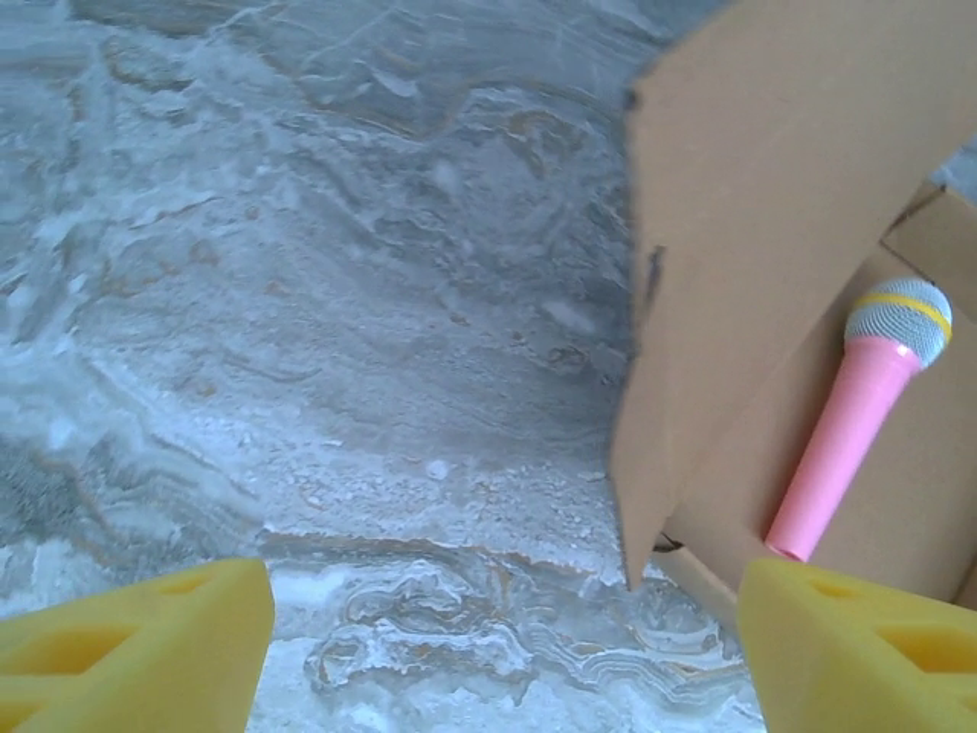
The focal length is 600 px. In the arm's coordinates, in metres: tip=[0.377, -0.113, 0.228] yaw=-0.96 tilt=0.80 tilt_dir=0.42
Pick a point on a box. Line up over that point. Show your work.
Box: pixel (788, 133)
Going straight down, the gripper lands at: (422, 582)
Gap right in the image ~ 0.085 m
Gap up in the image ~ 0.118 m
Image right, in the arm's axes = (cos(yaw), sin(yaw)) = (cos(-0.96), sin(-0.96)) = (0.574, -0.819)
Image up, in the arm's axes = (-sin(yaw), cos(yaw)) = (0.819, 0.574)
Move = gap right * image right + gap up * image up = 0.085 * (0.574, -0.819) + 0.118 * (0.819, 0.574) = (0.145, -0.002) m
Target = tip + move = (0.377, -0.113) + (0.145, -0.002) = (0.522, -0.115) m
Length of the move = sqrt(0.145**2 + (-0.002)**2) = 0.145 m
Lined up before moving (within 0.02 m)? 0.145 >= 0.02, so no
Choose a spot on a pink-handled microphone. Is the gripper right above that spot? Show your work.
Pink-handled microphone: pixel (901, 327)
Going straight down, the gripper lands at: (422, 582)
Gap right in the image ~ 0.253 m
Gap up in the image ~ 0.131 m
Image right, in the arm's axes = (cos(yaw), sin(yaw)) = (cos(-0.96), sin(-0.96)) = (0.574, -0.819)
Image up, in the arm's axes = (-sin(yaw), cos(yaw)) = (0.819, 0.574)
Move = gap right * image right + gap up * image up = 0.253 * (0.574, -0.819) + 0.131 * (0.819, 0.574) = (0.253, -0.132) m
Target = tip + move = (0.377, -0.113) + (0.253, -0.132) = (0.630, -0.245) m
Length of the move = sqrt(0.253**2 + (-0.132)**2) = 0.285 m
Lined up (within 0.02 m)? 0.285 >= 0.02, so no
